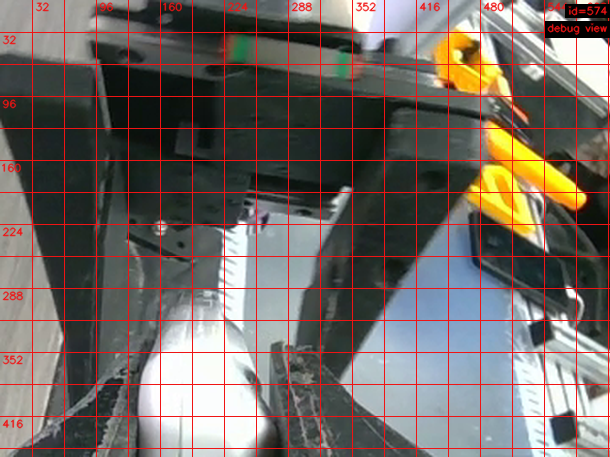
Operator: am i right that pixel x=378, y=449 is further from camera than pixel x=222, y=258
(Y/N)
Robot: N
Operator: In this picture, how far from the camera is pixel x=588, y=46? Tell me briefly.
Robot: About 1.45m from the camera.
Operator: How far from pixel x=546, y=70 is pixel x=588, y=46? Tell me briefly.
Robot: Somewhere around 0.12m.
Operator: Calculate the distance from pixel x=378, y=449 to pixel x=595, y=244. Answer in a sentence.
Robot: They're about 3.15m apart.
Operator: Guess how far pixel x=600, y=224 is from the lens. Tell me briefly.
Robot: Close to 2.96m.
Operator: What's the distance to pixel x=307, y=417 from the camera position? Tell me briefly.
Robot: Maybe 0.10m.
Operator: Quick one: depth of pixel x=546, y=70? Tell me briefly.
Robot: About 1.40m.
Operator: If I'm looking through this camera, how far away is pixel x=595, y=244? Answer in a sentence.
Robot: Its depth is about 3.02m.
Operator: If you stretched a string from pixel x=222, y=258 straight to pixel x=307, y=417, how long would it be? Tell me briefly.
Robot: approx 0.47m
